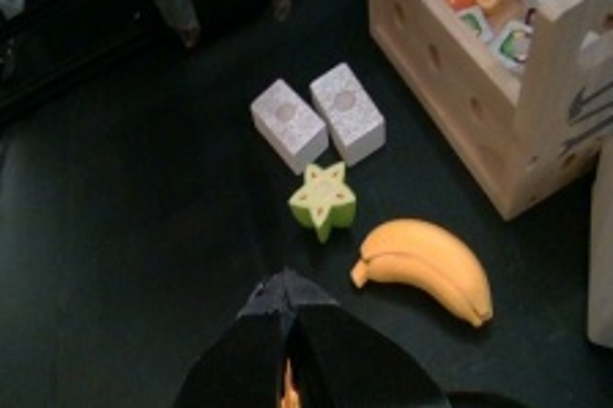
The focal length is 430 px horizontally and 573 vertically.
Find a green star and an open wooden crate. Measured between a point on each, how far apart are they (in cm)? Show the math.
Green star: at (327, 195), depth: about 32.2 cm
Open wooden crate: at (502, 31), depth: about 33.9 cm
Gap in the image plane: about 17.4 cm
Depth gap = 33.9 - 32.2 = 1.7 cm
Straight-line distance = sqrt(gap in the image plane^2 + depth gap^2) = sqrt(17.4^2 + 1.7^2) = 17.5 cm
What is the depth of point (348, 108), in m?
0.368
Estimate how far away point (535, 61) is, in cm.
23.0
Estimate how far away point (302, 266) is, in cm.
33.6
